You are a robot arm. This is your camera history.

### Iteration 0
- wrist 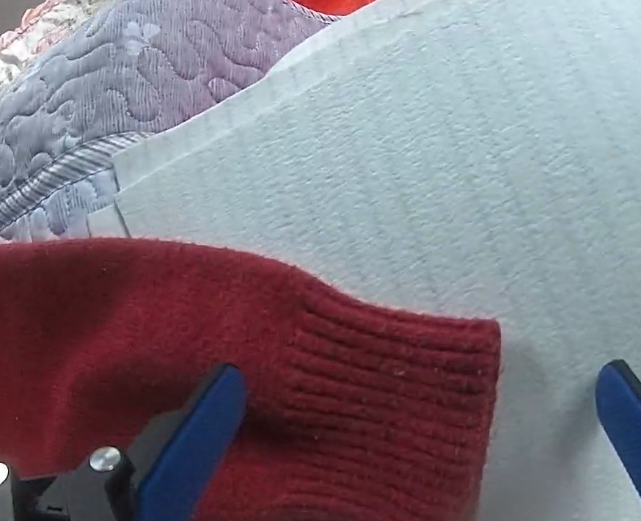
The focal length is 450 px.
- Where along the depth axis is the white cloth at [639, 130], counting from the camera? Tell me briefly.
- The depth of the white cloth at [639, 130] is 10.0 cm.
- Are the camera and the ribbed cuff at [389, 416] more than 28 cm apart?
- No
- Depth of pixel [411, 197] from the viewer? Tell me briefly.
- The depth of pixel [411, 197] is 12.7 cm.
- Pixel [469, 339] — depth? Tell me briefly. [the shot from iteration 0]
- The camera's distance to pixel [469, 339] comes out to 11.0 cm.
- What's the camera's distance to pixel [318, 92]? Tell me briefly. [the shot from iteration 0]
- The z-distance from the camera to pixel [318, 92] is 15.2 cm.

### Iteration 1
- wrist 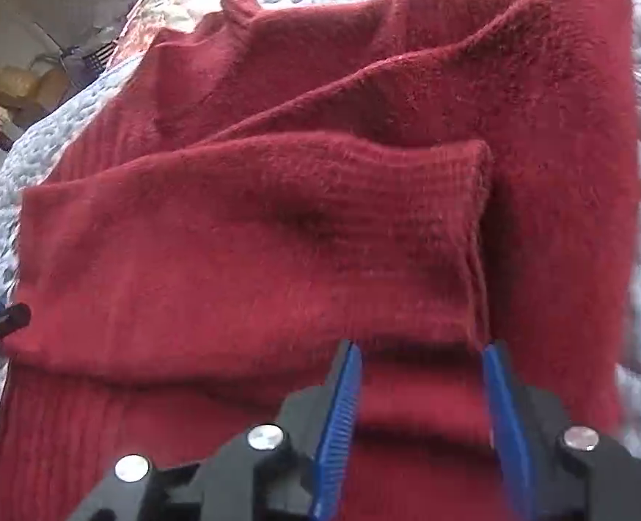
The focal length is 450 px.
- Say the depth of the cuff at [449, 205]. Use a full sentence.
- The distance from the camera to the cuff at [449, 205] is 15.7 cm.
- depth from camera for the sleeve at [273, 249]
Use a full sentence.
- The distance between the lens and the sleeve at [273, 249] is 21.1 cm.
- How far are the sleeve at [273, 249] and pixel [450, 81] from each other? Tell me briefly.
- The sleeve at [273, 249] and pixel [450, 81] are 10.9 cm apart.

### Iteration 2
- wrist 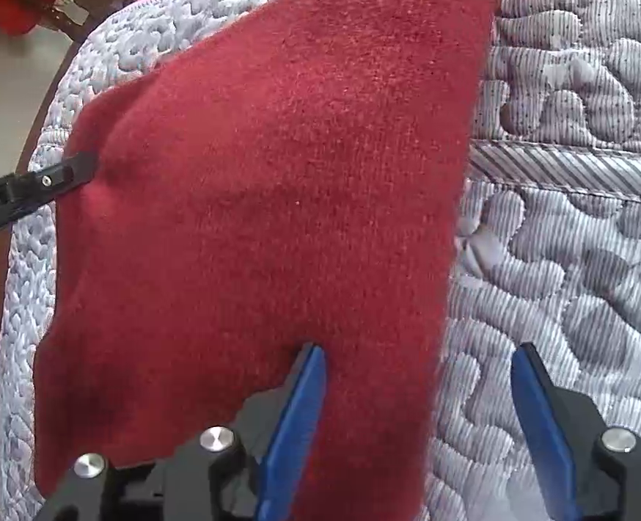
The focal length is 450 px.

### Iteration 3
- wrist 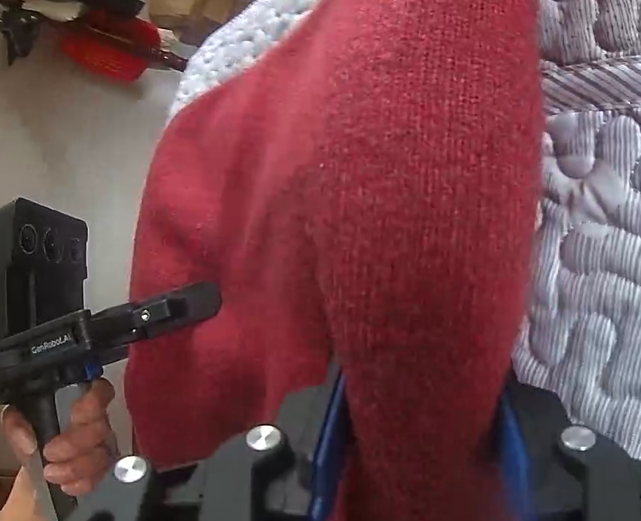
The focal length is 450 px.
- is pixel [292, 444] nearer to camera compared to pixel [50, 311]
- Yes
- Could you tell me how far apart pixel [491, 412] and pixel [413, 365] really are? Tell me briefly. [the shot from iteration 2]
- Between pixel [491, 412] and pixel [413, 365], the distance is 4.5 cm.
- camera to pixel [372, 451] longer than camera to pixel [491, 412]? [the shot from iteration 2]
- No
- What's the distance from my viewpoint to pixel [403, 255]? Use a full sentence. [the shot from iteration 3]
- From the look of it, pixel [403, 255] is 8.5 cm from the camera.
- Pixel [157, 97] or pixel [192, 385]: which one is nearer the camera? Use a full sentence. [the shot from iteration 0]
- Of pixel [157, 97] and pixel [192, 385], the shallower in depth is pixel [192, 385].
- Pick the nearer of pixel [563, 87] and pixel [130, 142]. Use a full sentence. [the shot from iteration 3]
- Of pixel [563, 87] and pixel [130, 142], the shallower in depth is pixel [563, 87].
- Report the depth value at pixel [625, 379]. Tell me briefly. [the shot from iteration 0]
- The distance from the camera to pixel [625, 379] is 8.4 cm.
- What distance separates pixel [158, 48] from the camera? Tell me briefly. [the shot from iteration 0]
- The camera sees pixel [158, 48] at a depth of 20.8 cm.
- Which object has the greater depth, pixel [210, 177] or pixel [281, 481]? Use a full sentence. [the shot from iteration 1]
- Of pixel [210, 177] and pixel [281, 481], the one with the larger depth is pixel [210, 177].
